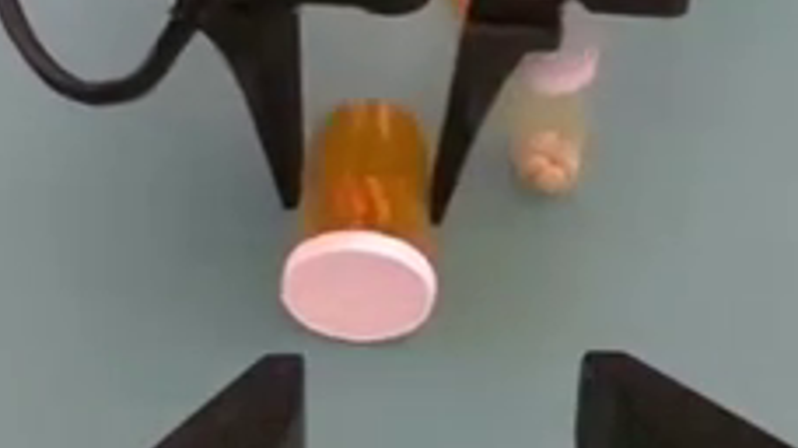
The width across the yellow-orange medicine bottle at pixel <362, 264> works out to 0.04 m.
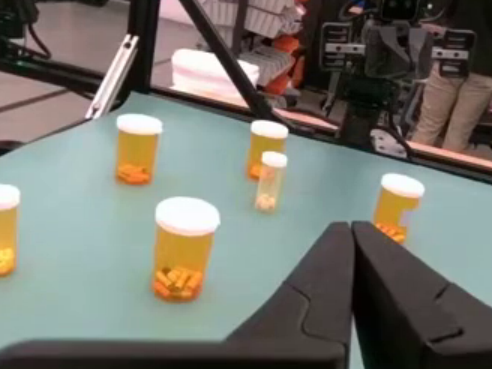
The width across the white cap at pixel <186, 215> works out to 0.04 m.
